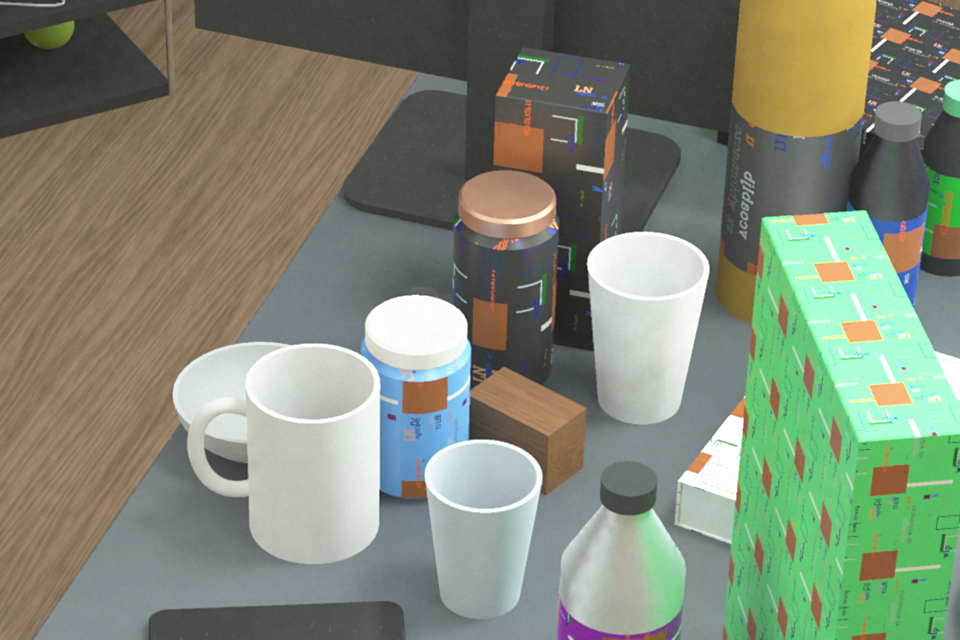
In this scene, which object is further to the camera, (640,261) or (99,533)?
(99,533)

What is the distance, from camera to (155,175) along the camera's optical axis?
3.523m

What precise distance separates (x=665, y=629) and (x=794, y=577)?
7.6 cm

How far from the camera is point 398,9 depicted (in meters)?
2.102

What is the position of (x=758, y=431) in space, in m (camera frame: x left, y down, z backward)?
(-0.153, 0.061, -1.611)

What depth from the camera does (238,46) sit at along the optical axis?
12.407 feet

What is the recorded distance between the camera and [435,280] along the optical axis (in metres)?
2.042

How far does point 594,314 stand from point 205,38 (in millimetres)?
1998

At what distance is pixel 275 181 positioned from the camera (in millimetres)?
3518

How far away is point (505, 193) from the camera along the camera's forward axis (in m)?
1.875

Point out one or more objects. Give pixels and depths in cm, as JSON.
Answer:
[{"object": "mug", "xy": [304, 461], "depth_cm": 174.2}, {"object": "block", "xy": [530, 423], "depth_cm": 183.1}]

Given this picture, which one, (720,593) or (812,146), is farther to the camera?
(812,146)

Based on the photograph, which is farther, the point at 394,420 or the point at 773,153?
the point at 773,153

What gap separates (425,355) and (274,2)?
457 millimetres

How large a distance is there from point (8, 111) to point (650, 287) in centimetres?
183.6

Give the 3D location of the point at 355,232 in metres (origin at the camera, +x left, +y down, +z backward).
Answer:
(0.089, -0.062, -2.089)

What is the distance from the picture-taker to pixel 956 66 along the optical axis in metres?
2.193

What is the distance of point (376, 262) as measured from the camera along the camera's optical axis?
205.8cm
